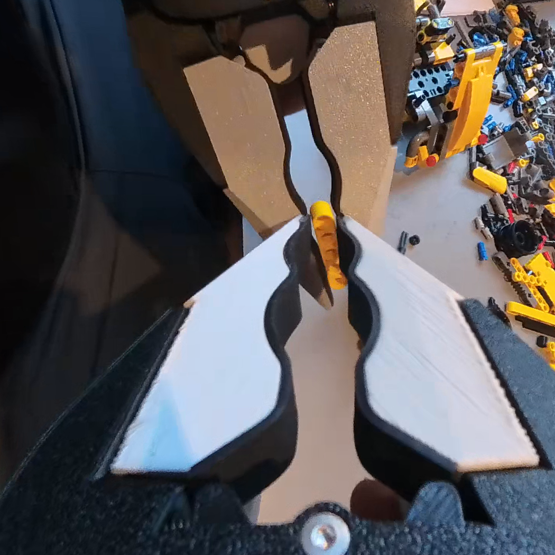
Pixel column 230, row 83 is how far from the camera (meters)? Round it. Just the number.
0.14

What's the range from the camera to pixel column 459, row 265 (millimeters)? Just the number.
321

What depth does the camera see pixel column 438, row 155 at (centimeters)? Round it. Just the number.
30

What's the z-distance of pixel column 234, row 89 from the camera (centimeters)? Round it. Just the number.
14

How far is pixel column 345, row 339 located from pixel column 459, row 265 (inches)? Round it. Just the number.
5

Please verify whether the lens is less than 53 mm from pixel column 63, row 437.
No.

